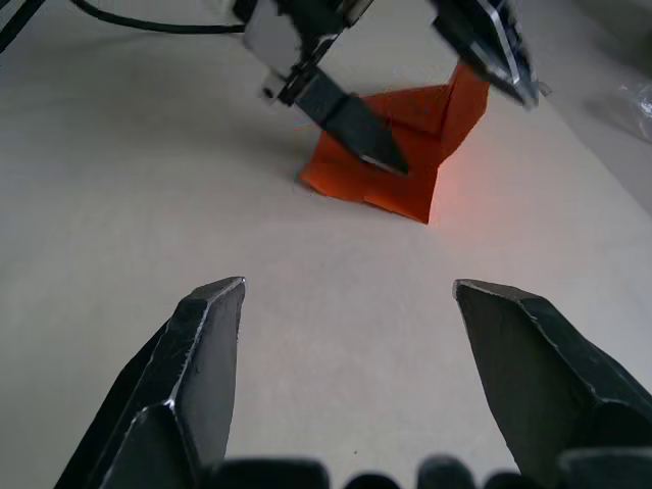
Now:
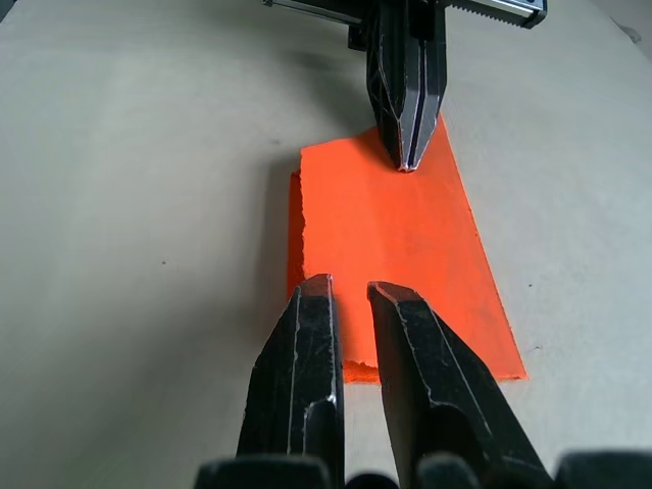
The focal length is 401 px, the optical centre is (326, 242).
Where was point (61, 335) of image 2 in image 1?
out of view
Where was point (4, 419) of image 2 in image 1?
out of view
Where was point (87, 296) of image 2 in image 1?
out of view
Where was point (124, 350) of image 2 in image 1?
out of view
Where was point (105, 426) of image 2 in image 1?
out of view
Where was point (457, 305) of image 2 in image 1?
out of view
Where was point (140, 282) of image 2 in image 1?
out of view
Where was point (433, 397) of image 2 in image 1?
on the gripper
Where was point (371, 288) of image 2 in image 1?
on the gripper
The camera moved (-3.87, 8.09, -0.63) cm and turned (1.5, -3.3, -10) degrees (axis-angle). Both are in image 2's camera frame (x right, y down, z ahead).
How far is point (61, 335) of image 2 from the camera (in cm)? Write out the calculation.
Match in image 1: out of view, so can't triangulate
Depth ≈ 10.7 cm
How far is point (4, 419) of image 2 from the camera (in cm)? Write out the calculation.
Match in image 1: out of view, so can't triangulate
Depth ≈ 9.4 cm
